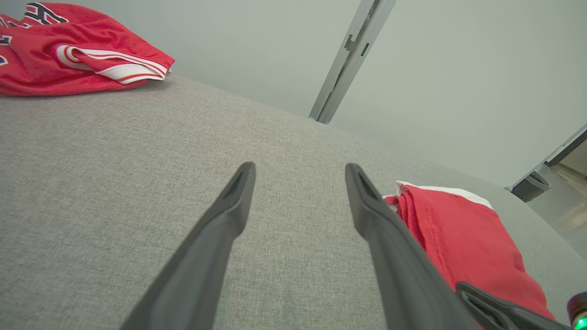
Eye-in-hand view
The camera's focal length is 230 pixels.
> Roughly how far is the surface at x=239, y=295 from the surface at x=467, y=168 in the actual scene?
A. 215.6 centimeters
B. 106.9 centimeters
B. 106.9 centimeters
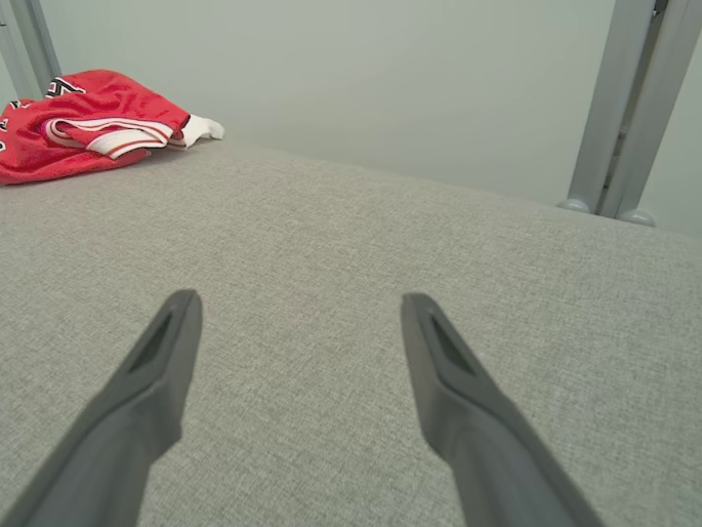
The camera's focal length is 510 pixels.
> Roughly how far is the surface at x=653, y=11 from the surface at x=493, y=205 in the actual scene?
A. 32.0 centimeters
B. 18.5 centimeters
A. 32.0 centimeters
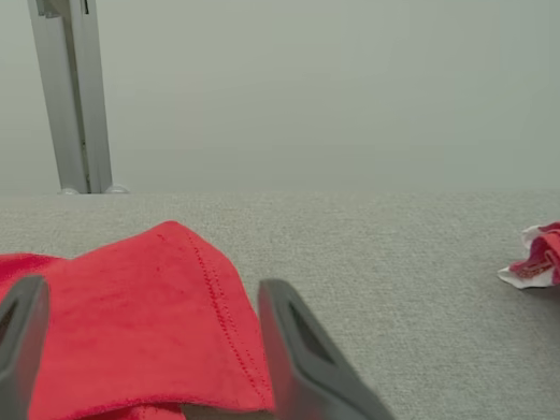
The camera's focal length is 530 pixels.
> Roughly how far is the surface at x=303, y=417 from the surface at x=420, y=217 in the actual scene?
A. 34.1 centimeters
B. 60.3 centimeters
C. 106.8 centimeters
A. 34.1 centimeters
